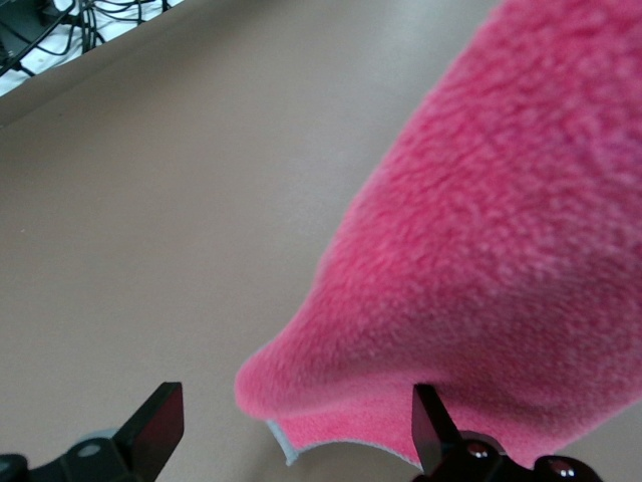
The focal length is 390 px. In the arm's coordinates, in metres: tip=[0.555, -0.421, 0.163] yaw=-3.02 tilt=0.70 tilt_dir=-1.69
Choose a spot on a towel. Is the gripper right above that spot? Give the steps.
Towel: pixel (482, 261)
Going straight down, the gripper lands at: (299, 392)
Error right in the image: about 0.034 m
Error up in the image: about 0.011 m
Image right, in the arm's axes = (cos(yaw), sin(yaw)) = (cos(-3.02), sin(-3.02)) = (-0.993, -0.121)
Image up, in the arm's axes = (-sin(yaw), cos(yaw)) = (0.121, -0.993)
Move = error right * image right + error up * image up = 0.034 * (-0.993, -0.121) + 0.011 * (0.121, -0.993) = (-0.032, -0.015) m
New position = tip + move = (0.555, -0.421) + (-0.032, -0.015) = (0.523, -0.436) m
Distance to move = sqrt((-0.032)^2 + (-0.015)^2) = 0.035 m
Lined up (within 0.02 m)? 0.035 >= 0.02, so no
